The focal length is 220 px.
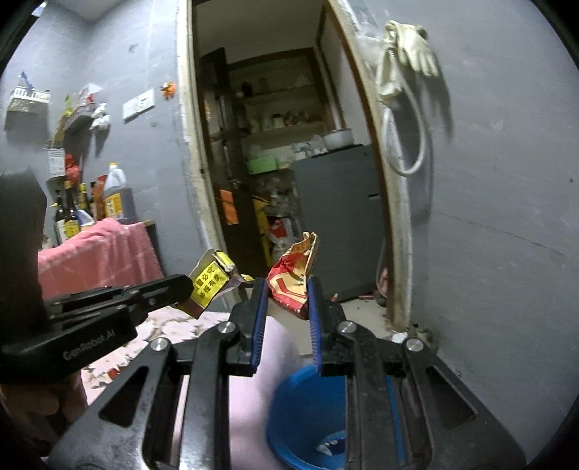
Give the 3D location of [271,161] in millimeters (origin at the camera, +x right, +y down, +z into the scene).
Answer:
(-120, -588, 1850)

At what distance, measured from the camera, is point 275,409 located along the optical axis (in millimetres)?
259

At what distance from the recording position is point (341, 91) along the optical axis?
4.840 feet

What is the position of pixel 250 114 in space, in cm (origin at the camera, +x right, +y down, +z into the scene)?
(-32.6, -109.1, 187.8)

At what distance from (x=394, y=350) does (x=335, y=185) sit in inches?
42.82

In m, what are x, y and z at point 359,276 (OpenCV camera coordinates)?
(0.420, 0.264, 1.202)

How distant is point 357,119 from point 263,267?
4.226 ft

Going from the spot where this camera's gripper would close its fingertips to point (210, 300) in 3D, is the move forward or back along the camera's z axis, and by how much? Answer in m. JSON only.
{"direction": "forward", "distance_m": 0.029}

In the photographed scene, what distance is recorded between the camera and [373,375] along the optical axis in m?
0.053

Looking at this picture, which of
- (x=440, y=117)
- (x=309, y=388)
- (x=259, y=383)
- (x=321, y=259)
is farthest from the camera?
(x=321, y=259)

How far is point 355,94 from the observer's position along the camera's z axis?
123.1 cm

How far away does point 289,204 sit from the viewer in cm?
165.8

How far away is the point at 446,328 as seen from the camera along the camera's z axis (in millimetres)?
636

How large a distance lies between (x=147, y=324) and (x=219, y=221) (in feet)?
1.644

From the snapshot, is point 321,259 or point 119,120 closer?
point 119,120

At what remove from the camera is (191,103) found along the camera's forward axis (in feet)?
2.293

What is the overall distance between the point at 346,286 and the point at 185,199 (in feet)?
3.166

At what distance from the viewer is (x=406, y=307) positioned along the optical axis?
83.0cm

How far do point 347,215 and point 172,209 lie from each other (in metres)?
0.834

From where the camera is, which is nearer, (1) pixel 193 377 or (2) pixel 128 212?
(1) pixel 193 377

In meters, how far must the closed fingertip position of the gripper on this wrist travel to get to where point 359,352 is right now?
0.070

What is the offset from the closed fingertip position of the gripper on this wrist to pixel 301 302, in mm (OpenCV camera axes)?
(8, 2, -15)

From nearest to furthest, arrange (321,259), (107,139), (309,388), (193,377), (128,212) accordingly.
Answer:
(193,377) → (309,388) → (128,212) → (107,139) → (321,259)

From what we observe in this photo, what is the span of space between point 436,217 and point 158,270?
1.040 meters

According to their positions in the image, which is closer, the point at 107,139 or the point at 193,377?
the point at 193,377

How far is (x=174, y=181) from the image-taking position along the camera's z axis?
74.6cm

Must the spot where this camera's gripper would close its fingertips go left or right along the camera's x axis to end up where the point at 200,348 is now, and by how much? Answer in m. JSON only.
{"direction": "left", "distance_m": 0.031}
